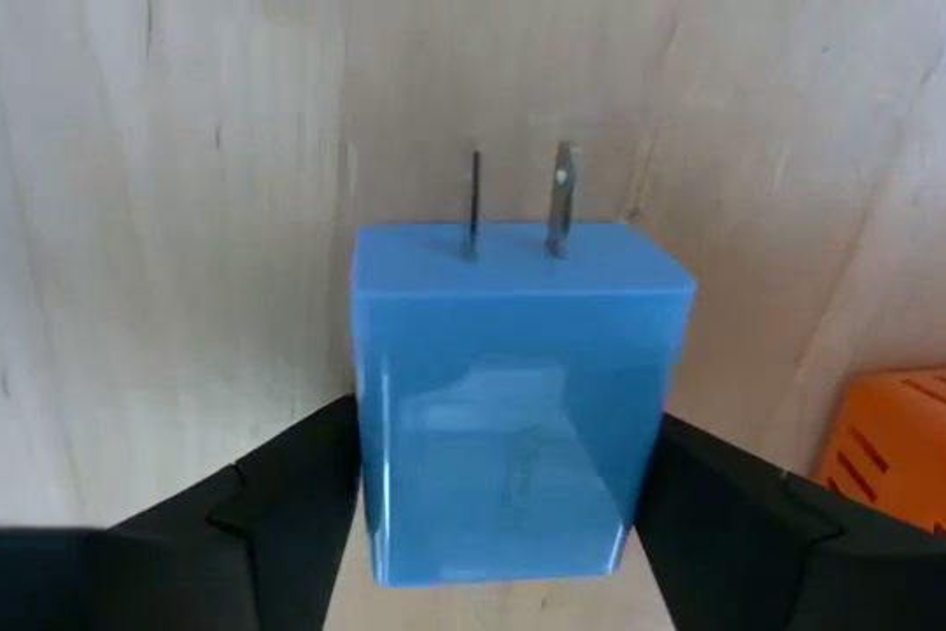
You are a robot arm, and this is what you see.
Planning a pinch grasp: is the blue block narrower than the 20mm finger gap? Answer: no
